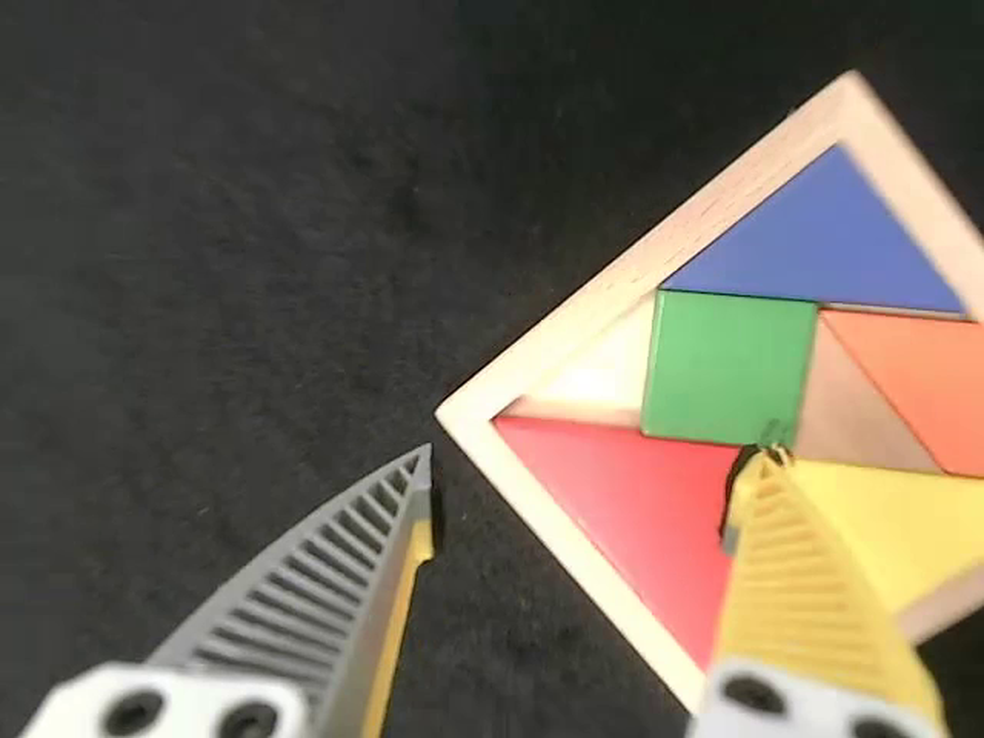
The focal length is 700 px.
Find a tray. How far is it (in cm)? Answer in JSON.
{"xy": [577, 323], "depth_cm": 16.5}
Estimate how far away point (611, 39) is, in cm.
15.3
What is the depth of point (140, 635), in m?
0.203
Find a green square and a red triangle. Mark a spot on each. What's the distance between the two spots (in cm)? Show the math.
Green square: at (726, 371), depth ~ 15.8 cm
Red triangle: at (615, 492), depth ~ 17.2 cm
Difference across the image ~ 3.7 cm
Depth difference = 17.2 - 15.8 = 1.4 cm
Distance = sqrt(difference across the image**2 + depth difference**2) = sqrt(3.7**2 + 1.4**2) = 4.0 cm
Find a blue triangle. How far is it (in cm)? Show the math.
Pixel: (823, 248)
Edges: (815, 299), (825, 151)
Apparent size = sqrt((825 - 815)**2 + (299 - 151)**2) = 148 px
True size ~ 3.1 cm
Distance from the camera = focal length * true size / apparent size = 700 * 3.1 / 148 = 14.7 cm
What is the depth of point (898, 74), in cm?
14.8
